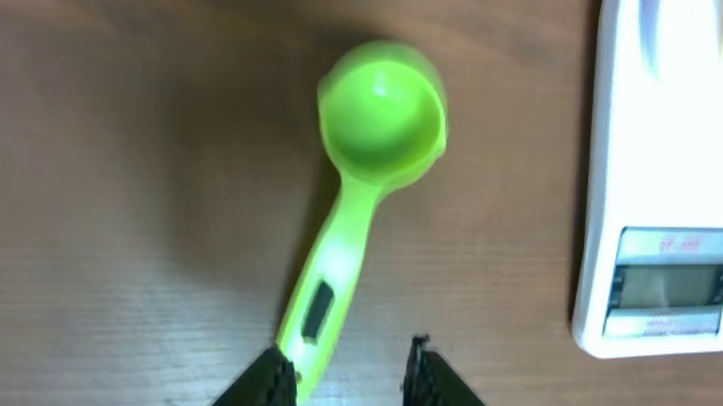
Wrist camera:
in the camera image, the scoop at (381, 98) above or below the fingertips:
above
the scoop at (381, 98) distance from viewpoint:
165 millimeters
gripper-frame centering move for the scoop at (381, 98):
right: 11 millimeters, up: 42 millimeters
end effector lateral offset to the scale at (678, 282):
right: 149 millimeters
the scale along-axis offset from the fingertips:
94 millimeters
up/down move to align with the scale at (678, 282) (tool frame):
down: 39 millimeters
